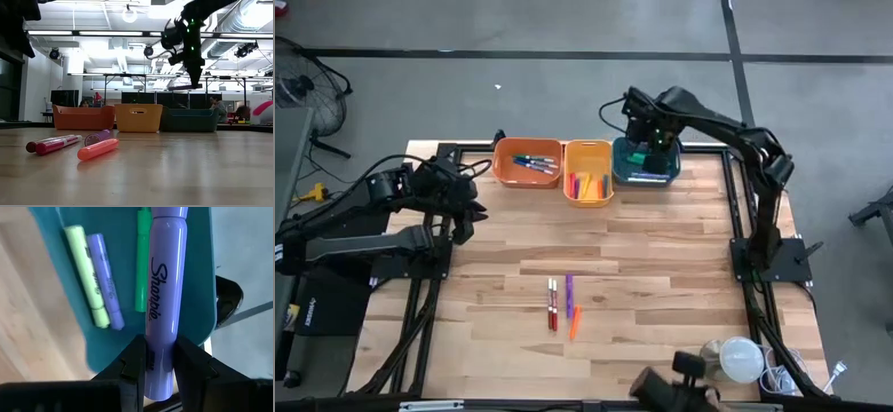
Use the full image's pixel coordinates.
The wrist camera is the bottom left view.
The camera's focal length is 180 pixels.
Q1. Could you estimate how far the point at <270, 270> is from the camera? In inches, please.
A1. 53.7

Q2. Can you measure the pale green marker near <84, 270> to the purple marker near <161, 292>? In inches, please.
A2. 5.7

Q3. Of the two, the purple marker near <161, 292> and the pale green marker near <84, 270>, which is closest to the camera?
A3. purple marker

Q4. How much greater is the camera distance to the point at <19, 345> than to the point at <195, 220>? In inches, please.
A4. 2.6

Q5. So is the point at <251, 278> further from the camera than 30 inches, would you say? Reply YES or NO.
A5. YES

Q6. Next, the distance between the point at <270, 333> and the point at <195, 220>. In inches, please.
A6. 75.4

